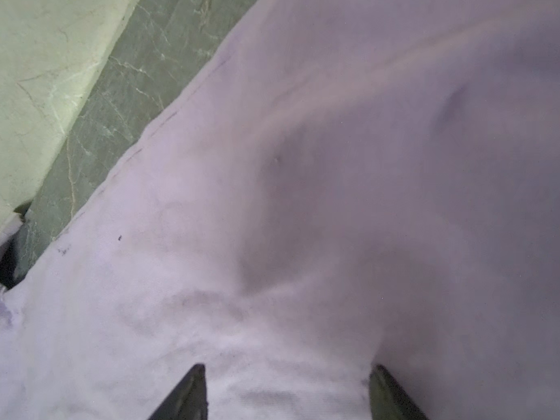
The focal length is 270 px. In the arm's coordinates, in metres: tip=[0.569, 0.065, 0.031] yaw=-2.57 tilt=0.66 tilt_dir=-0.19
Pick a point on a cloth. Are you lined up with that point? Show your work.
Cloth: at (407, 190)
Where the gripper would land if it went straight down: (307, 354)
Error right in the picture ≈ 0.037 m
Error up in the picture ≈ 0.061 m
Picture right, in the arm's axes = (cos(yaw), sin(yaw)) = (cos(-2.57), sin(-2.57)) = (-0.841, -0.541)
Picture up, in the arm's axes = (-sin(yaw), cos(yaw)) = (0.541, -0.841)
Move = error right · picture right + error up · picture up = 0.037 · (-0.841, -0.541) + 0.061 · (0.541, -0.841) = (0.002, -0.071) m
New position = tip + move = (0.569, 0.065) + (0.002, -0.071) = (0.571, -0.006) m
Distance to move = √(0.002² + (-0.071)²) = 0.071 m
Lined up (within 0.02 m)? 0.071 ≥ 0.02, so no
